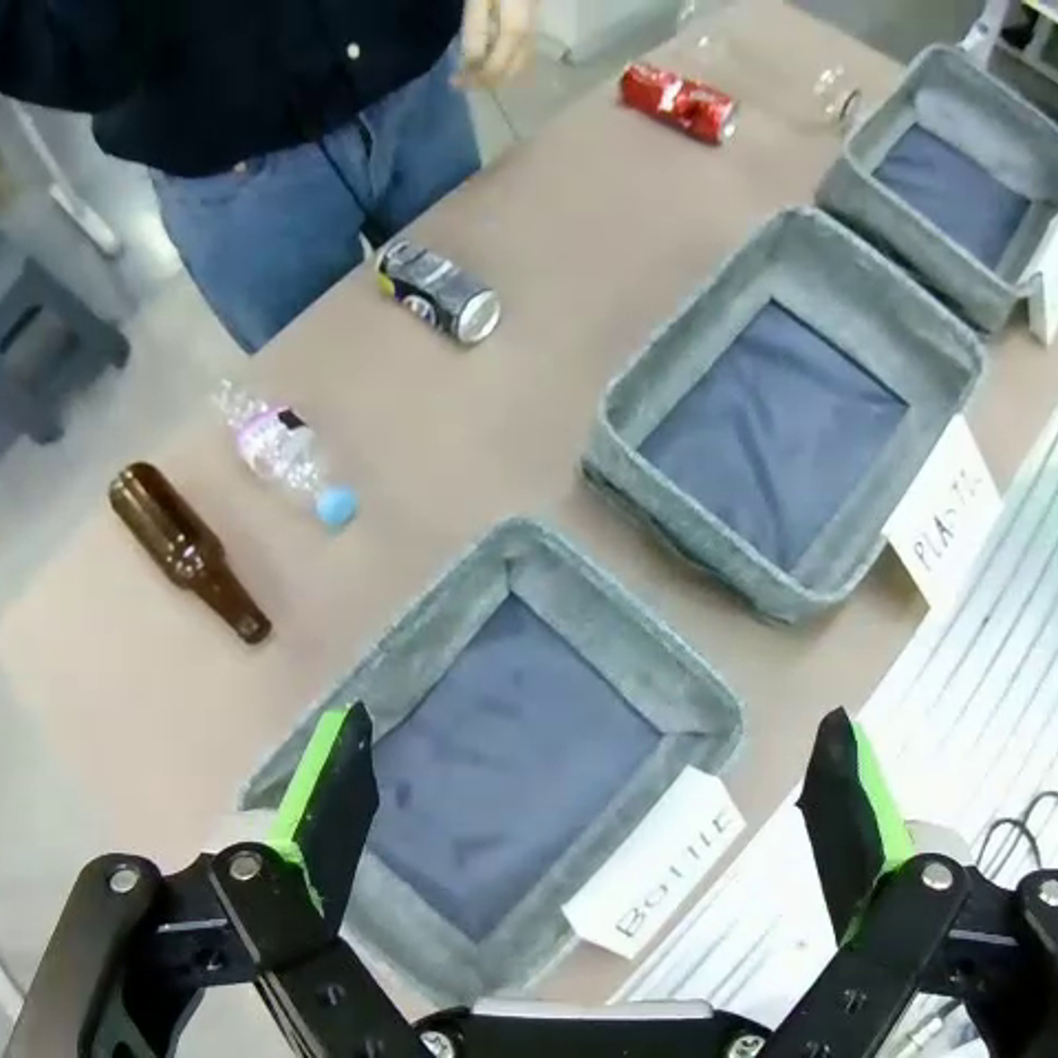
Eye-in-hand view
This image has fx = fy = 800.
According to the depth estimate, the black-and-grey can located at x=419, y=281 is 58.7 cm from the camera.
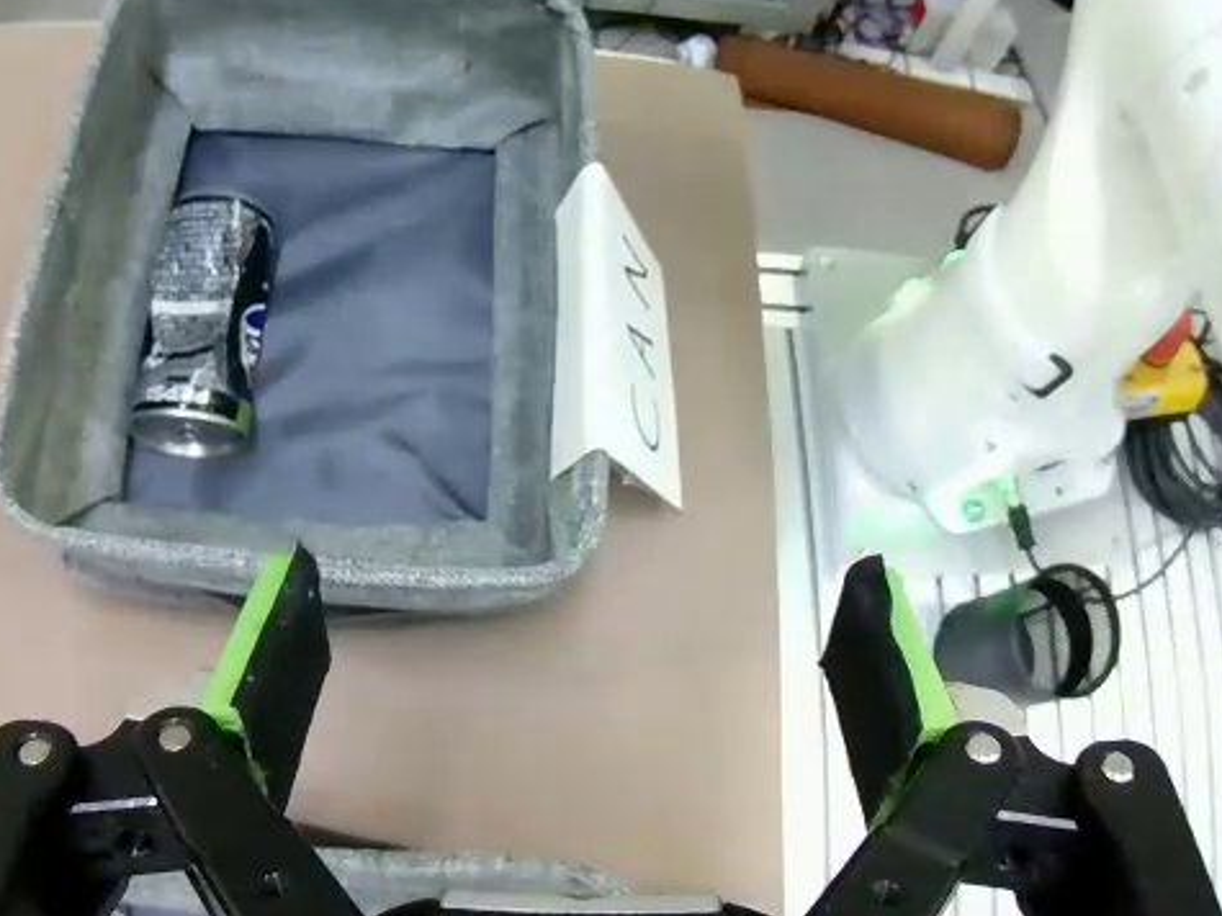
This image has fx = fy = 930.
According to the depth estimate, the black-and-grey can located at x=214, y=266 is 38.6 cm from the camera.
